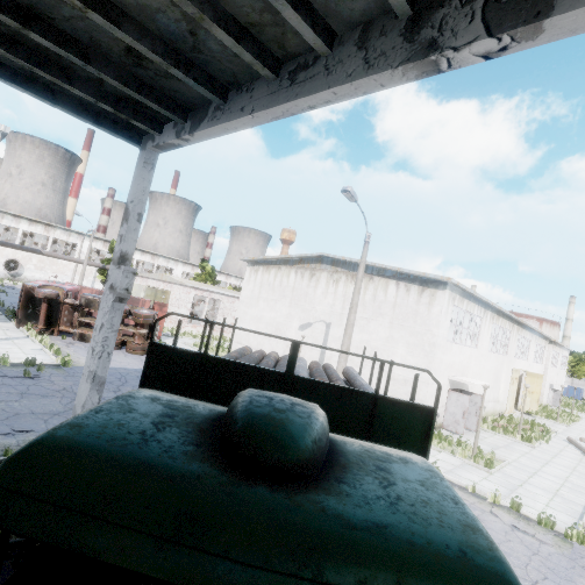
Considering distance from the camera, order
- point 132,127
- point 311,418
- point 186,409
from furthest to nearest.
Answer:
point 132,127 > point 186,409 > point 311,418

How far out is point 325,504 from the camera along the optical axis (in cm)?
212

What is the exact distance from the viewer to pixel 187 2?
4363mm

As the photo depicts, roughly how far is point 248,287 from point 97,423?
28.0 m

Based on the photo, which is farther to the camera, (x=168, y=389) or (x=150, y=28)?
(x=150, y=28)

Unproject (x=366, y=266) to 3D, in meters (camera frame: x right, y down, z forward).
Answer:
(4.62, -1.62, 23.31)

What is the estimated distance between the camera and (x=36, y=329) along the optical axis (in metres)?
22.3

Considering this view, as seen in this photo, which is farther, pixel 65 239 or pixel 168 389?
pixel 65 239

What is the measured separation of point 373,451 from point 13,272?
66.0 meters

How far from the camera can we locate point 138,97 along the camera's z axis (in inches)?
258

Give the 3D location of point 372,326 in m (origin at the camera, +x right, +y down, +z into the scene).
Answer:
(4.75, 1.98, 22.33)

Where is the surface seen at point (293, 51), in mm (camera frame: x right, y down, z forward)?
(14, -3508, 5305)

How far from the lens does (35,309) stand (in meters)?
22.7

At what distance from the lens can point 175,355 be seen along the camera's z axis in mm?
4284

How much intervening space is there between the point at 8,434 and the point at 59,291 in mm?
16275

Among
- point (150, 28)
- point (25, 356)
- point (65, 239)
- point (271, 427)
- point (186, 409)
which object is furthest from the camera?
point (65, 239)

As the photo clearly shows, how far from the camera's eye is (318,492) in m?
2.22

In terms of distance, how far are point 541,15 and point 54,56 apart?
23.5 feet

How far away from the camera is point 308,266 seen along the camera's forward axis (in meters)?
26.4

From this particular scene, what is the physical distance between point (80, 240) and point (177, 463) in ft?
225

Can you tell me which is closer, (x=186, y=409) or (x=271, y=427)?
(x=271, y=427)

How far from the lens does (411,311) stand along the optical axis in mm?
20937

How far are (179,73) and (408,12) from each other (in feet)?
11.5
